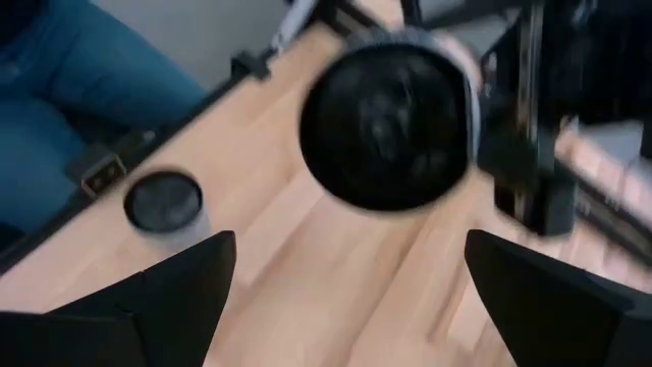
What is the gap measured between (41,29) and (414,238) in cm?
63.6

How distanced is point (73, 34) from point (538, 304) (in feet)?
2.288

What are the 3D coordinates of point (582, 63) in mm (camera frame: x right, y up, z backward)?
(128, 61, -162)

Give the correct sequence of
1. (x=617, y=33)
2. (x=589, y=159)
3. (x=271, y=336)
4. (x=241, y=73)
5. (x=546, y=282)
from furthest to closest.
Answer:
1. (x=589, y=159)
2. (x=241, y=73)
3. (x=271, y=336)
4. (x=617, y=33)
5. (x=546, y=282)

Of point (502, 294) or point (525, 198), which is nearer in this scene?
point (502, 294)

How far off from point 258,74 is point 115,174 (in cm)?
24.1

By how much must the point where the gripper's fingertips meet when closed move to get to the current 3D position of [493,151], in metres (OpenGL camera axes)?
(0.086, 0.038, -0.079)

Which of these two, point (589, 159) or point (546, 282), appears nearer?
point (546, 282)

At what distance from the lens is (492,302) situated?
9.3 centimetres

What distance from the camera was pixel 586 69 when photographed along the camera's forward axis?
0.162m

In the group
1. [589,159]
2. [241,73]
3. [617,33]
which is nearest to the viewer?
[617,33]

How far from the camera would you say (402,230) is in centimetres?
45.8

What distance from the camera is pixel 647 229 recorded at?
568 mm

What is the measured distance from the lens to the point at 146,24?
117.8 centimetres

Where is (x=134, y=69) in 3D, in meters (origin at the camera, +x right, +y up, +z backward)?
(-0.309, 0.190, -0.536)

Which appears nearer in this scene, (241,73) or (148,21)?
(241,73)

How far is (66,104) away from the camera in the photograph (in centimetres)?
53.2

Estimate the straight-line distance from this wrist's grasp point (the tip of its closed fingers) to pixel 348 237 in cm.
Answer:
33.0

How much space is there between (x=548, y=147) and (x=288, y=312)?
0.308m

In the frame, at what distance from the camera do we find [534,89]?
0.177 meters

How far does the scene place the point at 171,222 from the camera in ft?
0.779

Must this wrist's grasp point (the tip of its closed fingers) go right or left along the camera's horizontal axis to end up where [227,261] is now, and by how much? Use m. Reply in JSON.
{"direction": "left", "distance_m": 0.039}

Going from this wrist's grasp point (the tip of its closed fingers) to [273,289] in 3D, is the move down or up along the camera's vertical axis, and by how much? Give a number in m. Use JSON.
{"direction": "down", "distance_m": 0.101}

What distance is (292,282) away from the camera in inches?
15.47

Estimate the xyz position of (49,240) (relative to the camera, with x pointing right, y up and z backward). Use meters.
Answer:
(-0.290, -0.057, -0.346)

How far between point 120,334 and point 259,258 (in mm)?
349

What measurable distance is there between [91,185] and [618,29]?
0.433 metres
